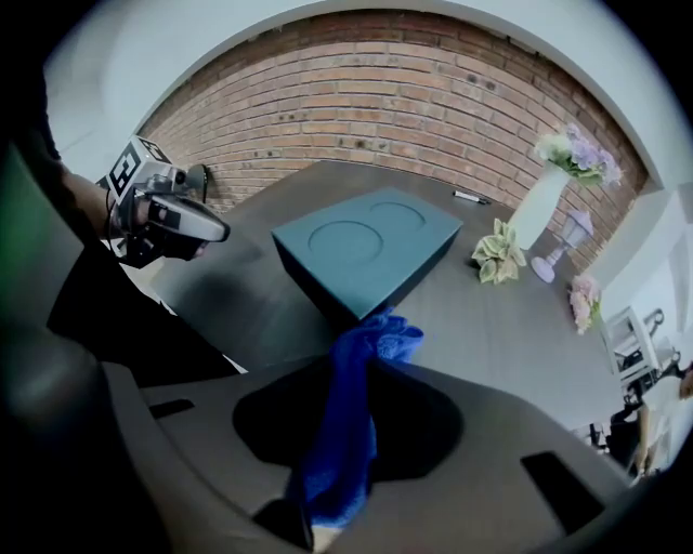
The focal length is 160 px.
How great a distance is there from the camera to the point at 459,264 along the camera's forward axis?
0.854 feet

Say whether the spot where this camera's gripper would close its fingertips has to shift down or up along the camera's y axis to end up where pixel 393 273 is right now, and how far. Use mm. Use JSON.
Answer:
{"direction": "up", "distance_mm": 58}

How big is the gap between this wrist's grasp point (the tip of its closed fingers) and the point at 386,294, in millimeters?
62

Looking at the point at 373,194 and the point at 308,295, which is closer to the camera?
the point at 308,295

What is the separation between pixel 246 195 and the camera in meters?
0.992

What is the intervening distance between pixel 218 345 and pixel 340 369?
0.161 meters

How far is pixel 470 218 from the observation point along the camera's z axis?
0.387 meters

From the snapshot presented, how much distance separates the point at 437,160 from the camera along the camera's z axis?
530 millimetres

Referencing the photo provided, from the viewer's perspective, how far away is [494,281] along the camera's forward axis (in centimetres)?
23.8

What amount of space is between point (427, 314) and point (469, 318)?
6.6 centimetres

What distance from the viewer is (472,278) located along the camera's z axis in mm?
240

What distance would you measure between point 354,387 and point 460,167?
0.808m

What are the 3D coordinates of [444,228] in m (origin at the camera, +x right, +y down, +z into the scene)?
(0.133, -0.070, 0.204)

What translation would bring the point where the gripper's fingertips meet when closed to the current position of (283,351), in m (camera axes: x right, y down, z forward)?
(-0.064, 0.025, 0.054)

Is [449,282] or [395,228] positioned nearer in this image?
[395,228]

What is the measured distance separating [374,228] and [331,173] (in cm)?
48.6

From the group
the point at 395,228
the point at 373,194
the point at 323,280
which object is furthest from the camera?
the point at 373,194

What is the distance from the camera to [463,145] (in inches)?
17.58

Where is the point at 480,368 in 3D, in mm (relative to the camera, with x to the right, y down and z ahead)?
(157, 108, 150)

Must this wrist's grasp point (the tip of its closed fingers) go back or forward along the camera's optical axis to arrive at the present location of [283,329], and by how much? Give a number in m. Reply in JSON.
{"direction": "forward", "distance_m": 0.070}

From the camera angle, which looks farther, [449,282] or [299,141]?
[299,141]

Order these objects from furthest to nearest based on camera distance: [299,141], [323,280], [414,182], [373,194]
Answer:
[299,141] → [414,182] → [373,194] → [323,280]

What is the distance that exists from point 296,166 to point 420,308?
918 mm

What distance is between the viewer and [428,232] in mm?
195

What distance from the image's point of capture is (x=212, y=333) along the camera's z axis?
16.3cm

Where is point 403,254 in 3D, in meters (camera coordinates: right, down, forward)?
(0.057, -0.025, 0.165)

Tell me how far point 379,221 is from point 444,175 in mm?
625
